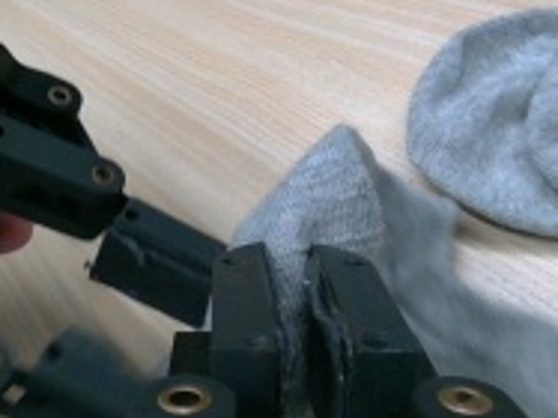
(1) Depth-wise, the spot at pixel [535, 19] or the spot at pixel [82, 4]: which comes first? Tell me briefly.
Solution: The spot at pixel [535, 19] is closer.
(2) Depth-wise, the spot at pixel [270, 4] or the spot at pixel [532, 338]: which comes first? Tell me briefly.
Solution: The spot at pixel [532, 338] is closer.
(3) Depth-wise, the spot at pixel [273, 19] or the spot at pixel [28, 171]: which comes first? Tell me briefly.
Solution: The spot at pixel [28, 171] is closer.
